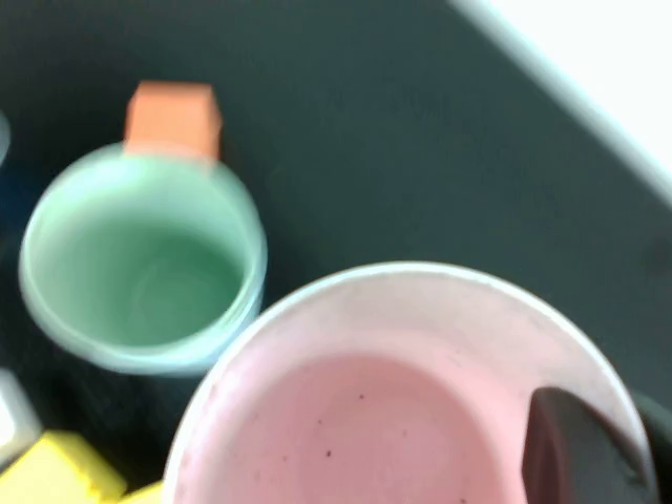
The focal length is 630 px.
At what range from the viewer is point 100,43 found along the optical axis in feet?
1.166

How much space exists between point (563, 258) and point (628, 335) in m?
0.048

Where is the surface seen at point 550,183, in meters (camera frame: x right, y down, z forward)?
(0.118, -0.040, 0.338)

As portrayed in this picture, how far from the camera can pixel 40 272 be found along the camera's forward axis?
222 mm

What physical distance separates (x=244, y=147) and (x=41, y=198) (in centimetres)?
10.5

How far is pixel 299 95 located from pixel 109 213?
0.142 m

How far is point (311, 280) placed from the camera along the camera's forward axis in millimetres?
317

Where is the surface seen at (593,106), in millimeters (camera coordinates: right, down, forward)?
(146, -84, 352)

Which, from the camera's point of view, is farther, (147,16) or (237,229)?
(147,16)

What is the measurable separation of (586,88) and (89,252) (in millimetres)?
274

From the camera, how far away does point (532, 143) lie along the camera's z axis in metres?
0.345

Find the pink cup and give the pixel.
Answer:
[366, 399]

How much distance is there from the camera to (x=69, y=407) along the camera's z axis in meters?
0.295

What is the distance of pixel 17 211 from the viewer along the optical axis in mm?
321

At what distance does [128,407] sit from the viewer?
296mm

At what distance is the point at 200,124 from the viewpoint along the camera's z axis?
0.301m
